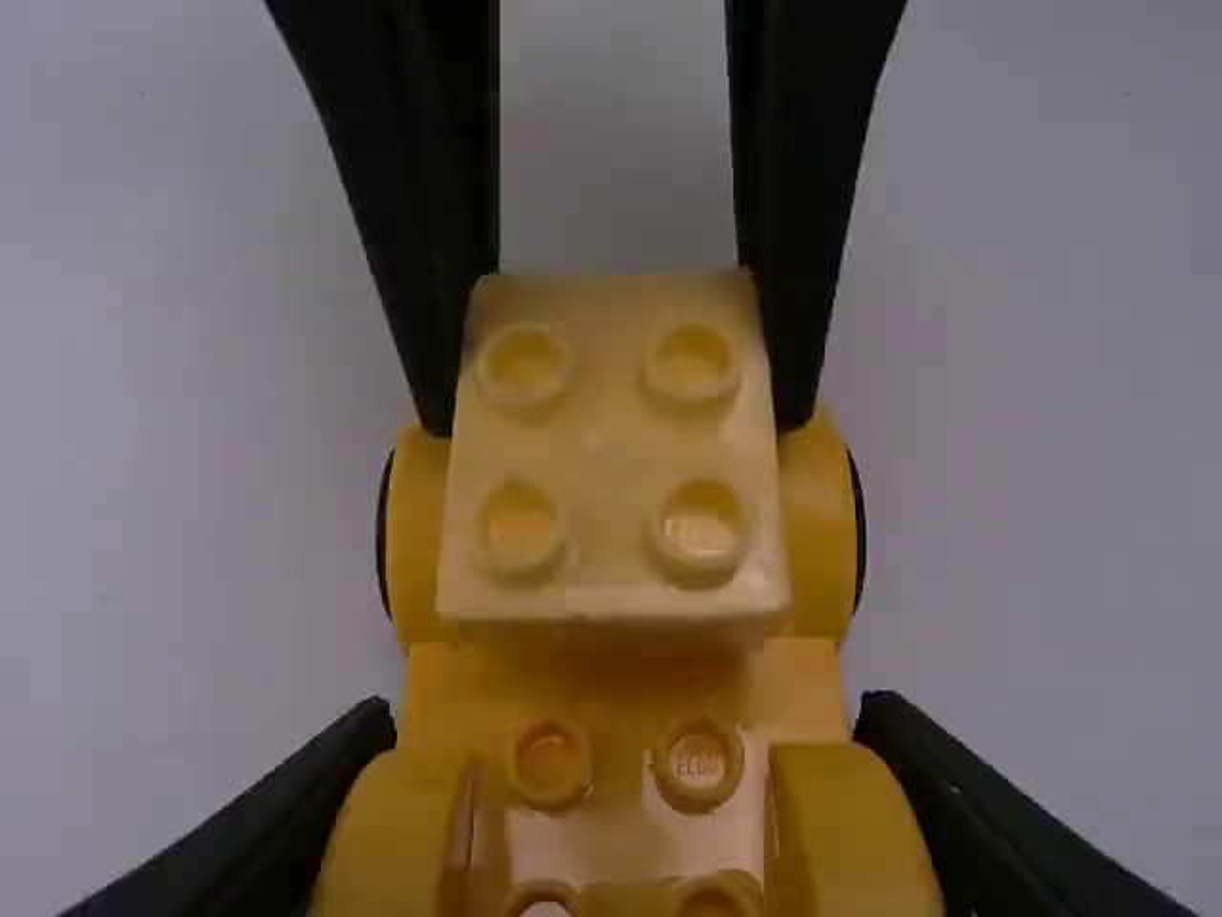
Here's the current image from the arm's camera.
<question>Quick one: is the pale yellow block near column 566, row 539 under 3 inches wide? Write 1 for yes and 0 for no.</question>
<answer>1</answer>
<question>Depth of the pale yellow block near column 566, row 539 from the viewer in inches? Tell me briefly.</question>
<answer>2.8 inches, roughly.</answer>
